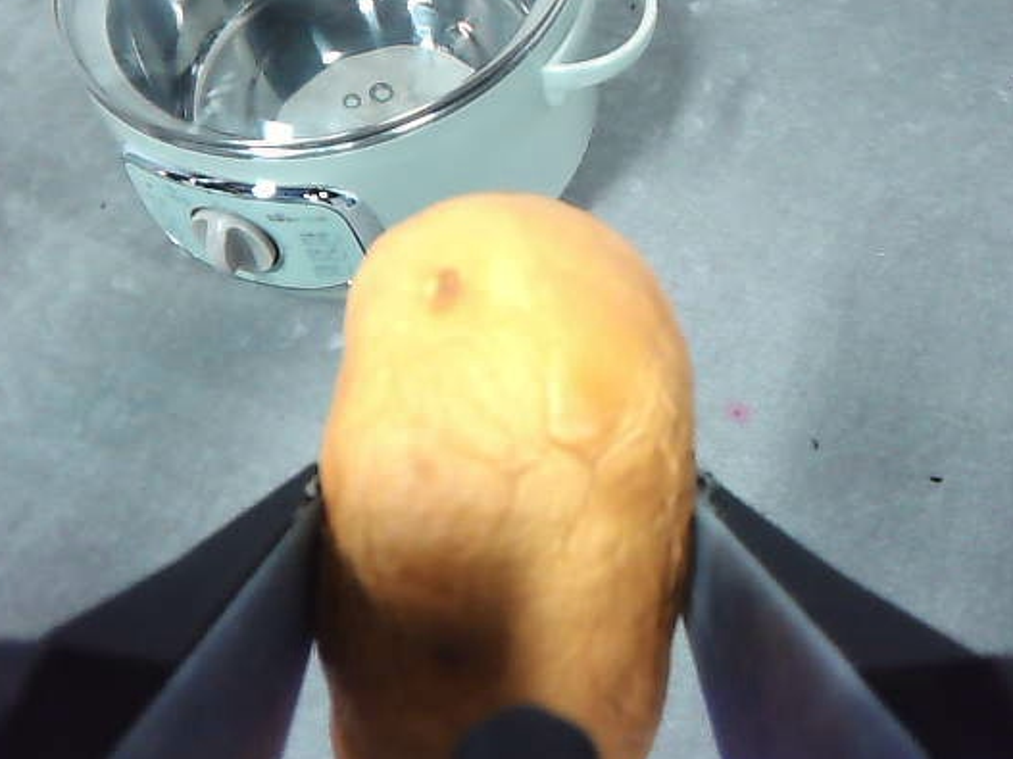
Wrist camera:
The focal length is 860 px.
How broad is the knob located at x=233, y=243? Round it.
4 centimeters.
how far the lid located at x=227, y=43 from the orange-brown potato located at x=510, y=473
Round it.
43 centimeters.
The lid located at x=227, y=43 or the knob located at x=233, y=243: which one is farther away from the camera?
The lid.
